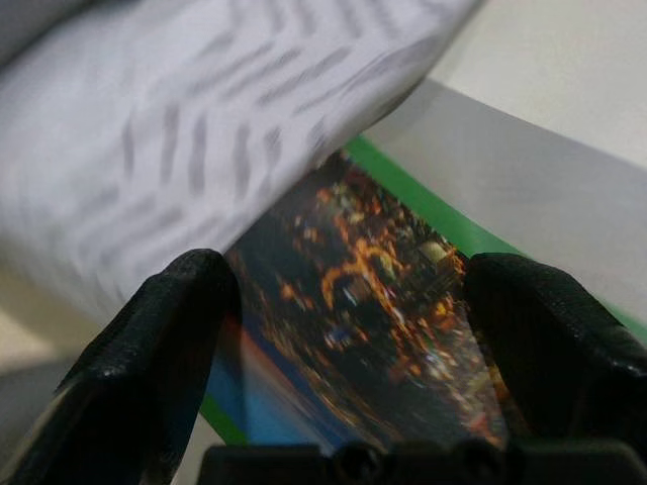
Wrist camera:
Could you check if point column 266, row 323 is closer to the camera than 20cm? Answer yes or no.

Yes.

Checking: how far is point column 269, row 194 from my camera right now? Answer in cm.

Roughly 11.8cm.

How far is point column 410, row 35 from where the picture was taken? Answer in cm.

Roughly 12.4cm.

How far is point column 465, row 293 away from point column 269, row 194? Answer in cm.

Roughly 6.0cm.

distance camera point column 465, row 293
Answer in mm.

Roughly 102mm.

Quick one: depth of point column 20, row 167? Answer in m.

Roughly 0.154m.

